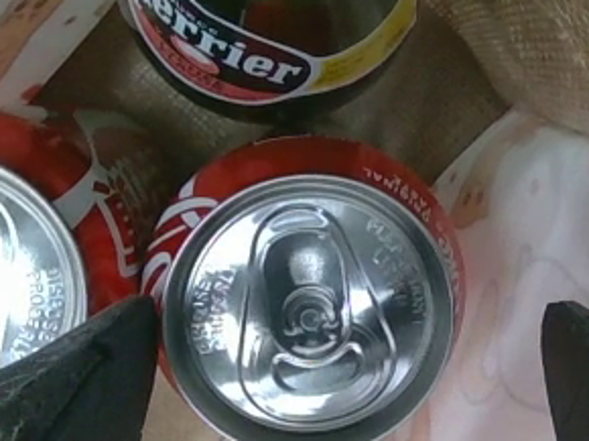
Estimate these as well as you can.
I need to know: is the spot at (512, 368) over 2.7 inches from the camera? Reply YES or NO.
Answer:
YES
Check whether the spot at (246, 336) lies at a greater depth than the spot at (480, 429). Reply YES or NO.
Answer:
NO
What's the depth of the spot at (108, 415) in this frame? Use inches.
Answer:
~5 inches
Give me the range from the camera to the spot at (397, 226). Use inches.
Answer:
~6 inches
